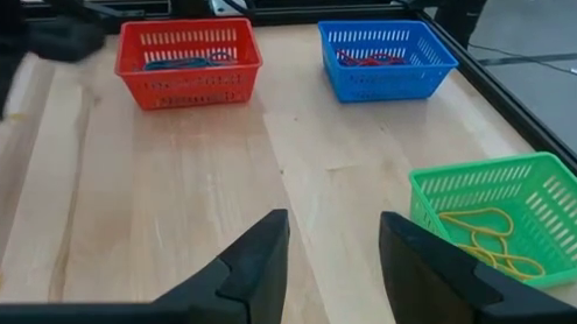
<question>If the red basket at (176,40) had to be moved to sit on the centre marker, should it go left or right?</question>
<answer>right</answer>
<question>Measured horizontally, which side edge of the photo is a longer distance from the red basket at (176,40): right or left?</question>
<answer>right</answer>
